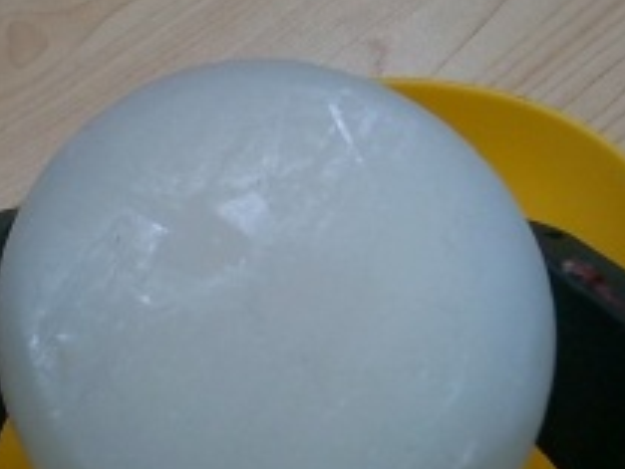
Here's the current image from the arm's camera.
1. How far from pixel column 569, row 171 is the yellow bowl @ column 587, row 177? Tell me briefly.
Roughly 0.3 cm in a straight line.
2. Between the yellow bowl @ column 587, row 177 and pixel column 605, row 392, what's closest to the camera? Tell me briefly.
Should be pixel column 605, row 392.
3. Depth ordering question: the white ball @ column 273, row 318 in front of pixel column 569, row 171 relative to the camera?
Yes
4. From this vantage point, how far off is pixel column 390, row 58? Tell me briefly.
Close to 18.4 cm.
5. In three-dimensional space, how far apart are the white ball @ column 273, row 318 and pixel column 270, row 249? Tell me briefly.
Just about 0.7 cm.
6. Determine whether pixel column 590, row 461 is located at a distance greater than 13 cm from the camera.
No
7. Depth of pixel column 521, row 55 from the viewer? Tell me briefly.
Somewhere near 19.1 cm.
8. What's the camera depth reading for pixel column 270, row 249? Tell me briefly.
Approximately 6.9 cm.
